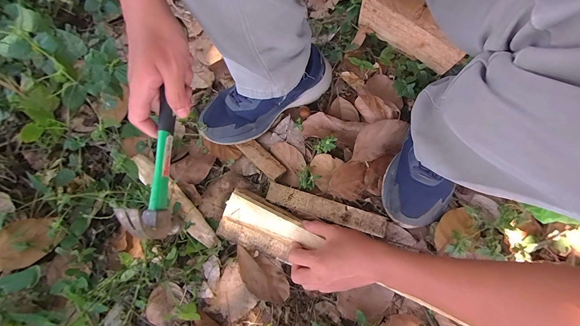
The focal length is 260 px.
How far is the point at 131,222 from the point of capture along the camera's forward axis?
0.258 metres

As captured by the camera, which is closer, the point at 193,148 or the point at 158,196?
the point at 158,196

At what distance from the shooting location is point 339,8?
59.2cm

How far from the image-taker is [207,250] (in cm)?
44.7

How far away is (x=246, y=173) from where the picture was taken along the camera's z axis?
1.671 ft

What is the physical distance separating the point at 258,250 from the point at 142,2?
0.374m

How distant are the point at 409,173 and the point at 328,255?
21.2 centimetres

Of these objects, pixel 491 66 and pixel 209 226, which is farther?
pixel 209 226

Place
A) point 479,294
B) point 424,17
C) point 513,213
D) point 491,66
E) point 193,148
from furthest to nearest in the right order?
point 193,148
point 424,17
point 513,213
point 479,294
point 491,66

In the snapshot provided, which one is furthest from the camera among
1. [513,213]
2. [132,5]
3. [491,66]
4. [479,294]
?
[513,213]

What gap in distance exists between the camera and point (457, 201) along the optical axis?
0.479m

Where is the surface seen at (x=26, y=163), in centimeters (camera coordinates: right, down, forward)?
(-50.8, 0.2, 49.9)

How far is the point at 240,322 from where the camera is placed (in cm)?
42.8

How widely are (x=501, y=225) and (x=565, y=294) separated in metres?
0.255

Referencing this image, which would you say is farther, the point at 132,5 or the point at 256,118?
the point at 256,118

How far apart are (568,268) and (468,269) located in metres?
0.069

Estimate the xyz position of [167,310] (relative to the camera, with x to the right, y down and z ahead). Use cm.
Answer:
(-20.3, 24.3, 42.6)

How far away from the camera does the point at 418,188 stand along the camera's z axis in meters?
0.440

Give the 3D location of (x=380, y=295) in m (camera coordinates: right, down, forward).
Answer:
(0.150, 0.219, 0.426)

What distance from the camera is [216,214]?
0.479 metres

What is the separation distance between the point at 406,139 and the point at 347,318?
0.320 metres

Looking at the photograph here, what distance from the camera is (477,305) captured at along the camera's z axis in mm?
221

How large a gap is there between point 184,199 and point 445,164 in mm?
408
